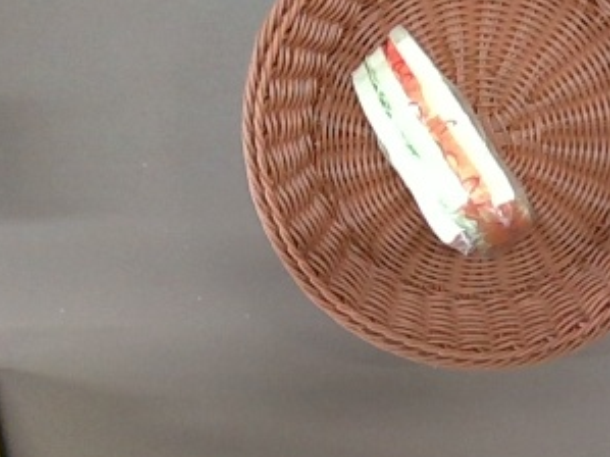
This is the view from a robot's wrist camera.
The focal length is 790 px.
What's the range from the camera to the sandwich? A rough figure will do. about 45 centimeters
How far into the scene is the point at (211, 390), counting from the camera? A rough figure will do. about 61 centimeters
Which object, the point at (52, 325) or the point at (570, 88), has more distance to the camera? the point at (52, 325)
